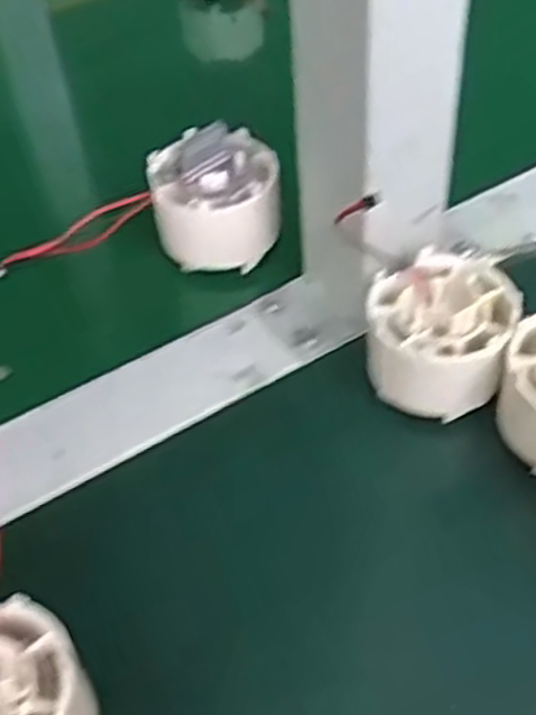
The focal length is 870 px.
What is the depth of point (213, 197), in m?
0.348
